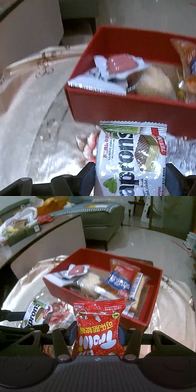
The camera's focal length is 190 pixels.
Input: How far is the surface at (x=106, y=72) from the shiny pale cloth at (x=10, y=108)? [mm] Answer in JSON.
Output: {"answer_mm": 178}
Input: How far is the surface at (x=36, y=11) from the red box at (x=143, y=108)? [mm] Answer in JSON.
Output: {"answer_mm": 470}
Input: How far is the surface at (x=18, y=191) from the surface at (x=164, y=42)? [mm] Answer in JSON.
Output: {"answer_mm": 336}
